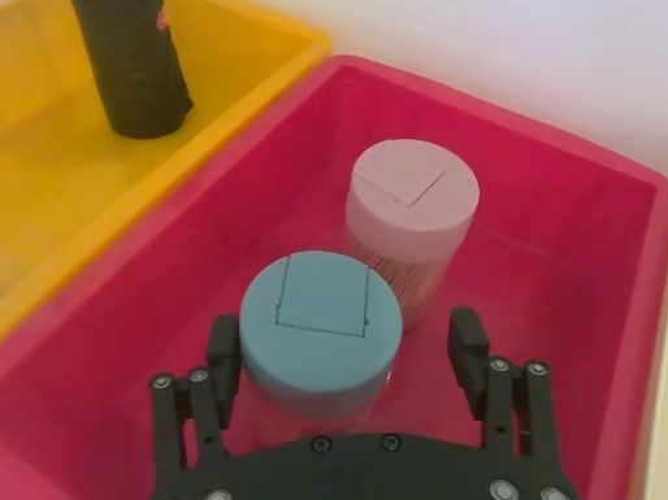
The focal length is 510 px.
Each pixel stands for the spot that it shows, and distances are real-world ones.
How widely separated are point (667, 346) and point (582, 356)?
0.163ft

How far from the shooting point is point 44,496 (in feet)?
0.435

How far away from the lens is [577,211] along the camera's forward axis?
0.253 meters

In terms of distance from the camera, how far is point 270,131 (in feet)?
0.759

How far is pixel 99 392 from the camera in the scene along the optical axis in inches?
7.84

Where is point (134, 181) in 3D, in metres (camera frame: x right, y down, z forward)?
(-0.117, -0.040, 0.295)

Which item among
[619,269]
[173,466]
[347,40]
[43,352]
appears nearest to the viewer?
[173,466]

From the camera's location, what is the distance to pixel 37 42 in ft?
0.990

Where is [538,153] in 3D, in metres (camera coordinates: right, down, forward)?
(0.098, -0.046, 0.244)

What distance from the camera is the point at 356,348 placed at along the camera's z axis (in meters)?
0.149

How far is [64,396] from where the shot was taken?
0.590 feet

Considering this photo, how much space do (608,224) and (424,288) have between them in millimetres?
103

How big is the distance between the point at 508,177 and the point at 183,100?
0.644ft

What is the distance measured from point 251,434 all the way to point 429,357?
0.290 feet

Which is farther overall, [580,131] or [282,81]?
[580,131]

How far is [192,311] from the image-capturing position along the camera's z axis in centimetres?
23.9

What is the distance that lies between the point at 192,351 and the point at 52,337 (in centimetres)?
7.8

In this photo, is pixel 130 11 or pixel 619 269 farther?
pixel 130 11

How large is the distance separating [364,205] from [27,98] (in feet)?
0.827

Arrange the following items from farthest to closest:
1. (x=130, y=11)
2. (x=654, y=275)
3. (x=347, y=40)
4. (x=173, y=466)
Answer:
(x=347, y=40) → (x=130, y=11) → (x=654, y=275) → (x=173, y=466)

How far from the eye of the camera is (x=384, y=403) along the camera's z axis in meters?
0.229

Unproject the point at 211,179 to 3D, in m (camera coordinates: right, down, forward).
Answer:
(-0.051, -0.029, 0.209)
